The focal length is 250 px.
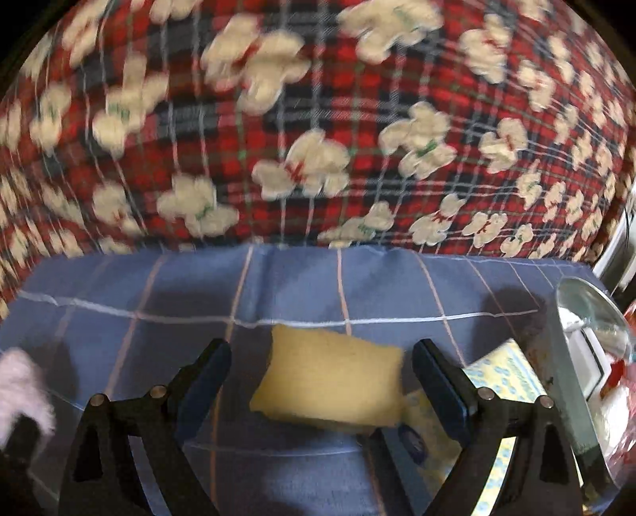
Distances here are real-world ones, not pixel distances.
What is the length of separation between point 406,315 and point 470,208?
15.4 centimetres

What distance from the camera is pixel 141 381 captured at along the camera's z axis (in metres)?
0.125

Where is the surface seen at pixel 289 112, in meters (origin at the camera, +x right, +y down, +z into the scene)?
(-0.022, -0.113, 0.144)

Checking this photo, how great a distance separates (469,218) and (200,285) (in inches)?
11.74

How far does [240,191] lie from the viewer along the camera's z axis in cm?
18.6

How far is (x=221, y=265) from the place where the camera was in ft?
0.711

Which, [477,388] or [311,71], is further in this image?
[311,71]

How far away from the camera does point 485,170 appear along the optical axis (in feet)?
0.646

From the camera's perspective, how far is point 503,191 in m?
0.220

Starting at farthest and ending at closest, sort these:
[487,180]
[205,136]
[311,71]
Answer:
[487,180], [205,136], [311,71]

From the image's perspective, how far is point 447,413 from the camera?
69 millimetres

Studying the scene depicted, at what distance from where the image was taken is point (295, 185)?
0.190 m

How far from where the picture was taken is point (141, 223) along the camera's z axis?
189mm

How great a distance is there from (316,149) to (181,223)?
5.43 inches

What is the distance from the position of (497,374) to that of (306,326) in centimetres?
13.5

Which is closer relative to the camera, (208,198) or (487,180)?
(208,198)

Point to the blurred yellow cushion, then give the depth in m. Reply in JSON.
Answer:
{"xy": [329, 376], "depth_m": 0.098}

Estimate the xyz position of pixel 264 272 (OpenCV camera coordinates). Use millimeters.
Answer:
(-51, 0, 217)
